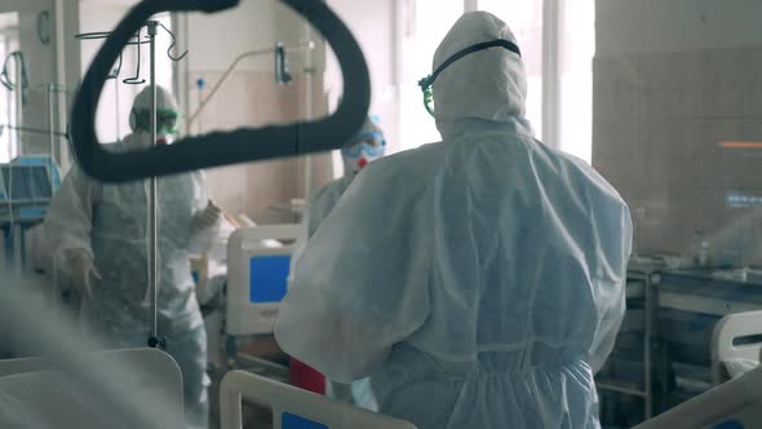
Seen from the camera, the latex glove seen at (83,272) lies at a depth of 383.0 centimetres.
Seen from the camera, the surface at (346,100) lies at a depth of 303.6 centimetres.
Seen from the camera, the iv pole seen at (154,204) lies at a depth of 371.0 centimetres.
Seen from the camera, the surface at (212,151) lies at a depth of 295.0 centimetres.
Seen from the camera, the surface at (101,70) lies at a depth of 301.7 centimetres.
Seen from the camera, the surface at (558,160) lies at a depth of 460.6 centimetres.
